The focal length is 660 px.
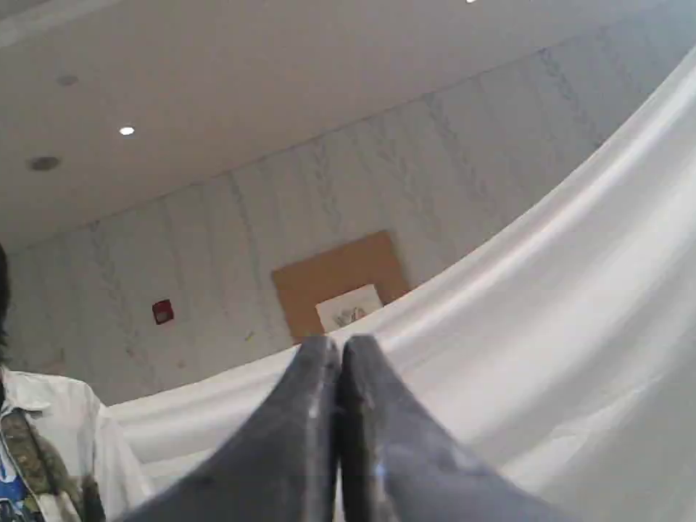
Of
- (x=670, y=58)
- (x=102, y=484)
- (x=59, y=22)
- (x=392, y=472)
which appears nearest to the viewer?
(x=392, y=472)

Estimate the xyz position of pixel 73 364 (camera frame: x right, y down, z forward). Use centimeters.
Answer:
(-185.0, 69.4, 451.3)

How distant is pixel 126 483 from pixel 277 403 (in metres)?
1.04

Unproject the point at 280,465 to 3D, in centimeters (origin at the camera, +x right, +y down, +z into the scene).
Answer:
(-0.7, 2.2, 7.4)

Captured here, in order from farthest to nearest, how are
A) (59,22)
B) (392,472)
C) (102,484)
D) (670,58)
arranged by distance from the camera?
1. (670,58)
2. (59,22)
3. (102,484)
4. (392,472)

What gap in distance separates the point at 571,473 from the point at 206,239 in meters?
3.72

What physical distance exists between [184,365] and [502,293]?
140.81 inches

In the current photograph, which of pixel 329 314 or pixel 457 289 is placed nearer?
pixel 457 289

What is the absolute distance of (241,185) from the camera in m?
4.58

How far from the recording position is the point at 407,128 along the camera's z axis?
450.9 cm

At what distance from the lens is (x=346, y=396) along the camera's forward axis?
10.0cm

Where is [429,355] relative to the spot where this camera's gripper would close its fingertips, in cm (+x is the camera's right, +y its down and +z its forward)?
(14.2, 13.9, 103.7)

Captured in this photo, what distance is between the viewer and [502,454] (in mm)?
1127

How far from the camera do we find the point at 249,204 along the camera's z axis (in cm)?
454.6

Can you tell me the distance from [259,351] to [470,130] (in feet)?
6.64

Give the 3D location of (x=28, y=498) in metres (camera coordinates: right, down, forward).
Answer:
(-0.423, 0.314, 0.895)

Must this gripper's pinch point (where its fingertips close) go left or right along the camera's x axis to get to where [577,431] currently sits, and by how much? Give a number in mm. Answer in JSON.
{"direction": "right", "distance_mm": 382}

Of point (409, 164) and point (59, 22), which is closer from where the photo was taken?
point (59, 22)

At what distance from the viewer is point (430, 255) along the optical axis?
14.193 feet

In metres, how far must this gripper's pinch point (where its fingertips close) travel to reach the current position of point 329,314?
4.20

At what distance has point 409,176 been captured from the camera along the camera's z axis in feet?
14.58

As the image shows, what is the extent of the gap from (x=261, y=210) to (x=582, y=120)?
2.19 m

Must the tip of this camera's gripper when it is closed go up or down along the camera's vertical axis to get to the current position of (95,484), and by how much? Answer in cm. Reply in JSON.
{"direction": "down", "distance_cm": 30.4}

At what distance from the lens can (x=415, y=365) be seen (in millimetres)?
1160

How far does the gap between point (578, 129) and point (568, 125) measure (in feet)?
0.23

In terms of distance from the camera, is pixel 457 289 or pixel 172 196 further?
pixel 172 196

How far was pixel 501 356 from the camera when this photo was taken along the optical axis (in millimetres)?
1152
